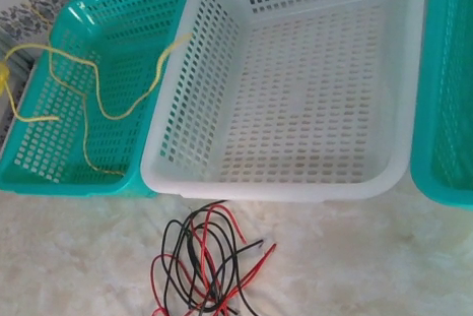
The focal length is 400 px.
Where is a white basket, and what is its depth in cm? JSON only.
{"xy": [287, 97], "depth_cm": 50.3}
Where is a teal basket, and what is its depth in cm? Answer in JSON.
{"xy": [120, 25], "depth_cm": 66.7}
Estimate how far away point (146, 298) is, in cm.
50.6
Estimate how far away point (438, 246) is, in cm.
37.2
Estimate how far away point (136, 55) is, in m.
0.685
